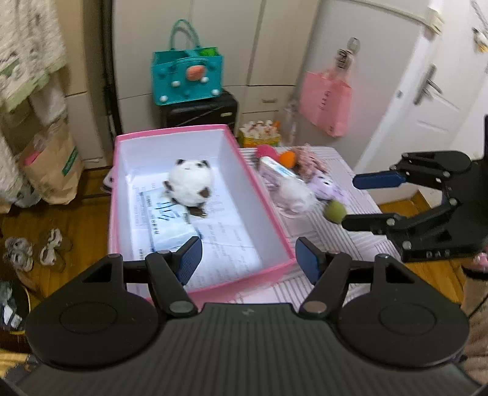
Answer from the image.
Q1. If a label said the round white plush toy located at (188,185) is longer than the pink paper bag located at (326,97), would the label be inaccurate?
A1. yes

Q2. Which word should go in the gap of 'in real life, the round white plush toy is ___ than the pink paper bag located at (326,97)', bigger or smaller?
A2. smaller

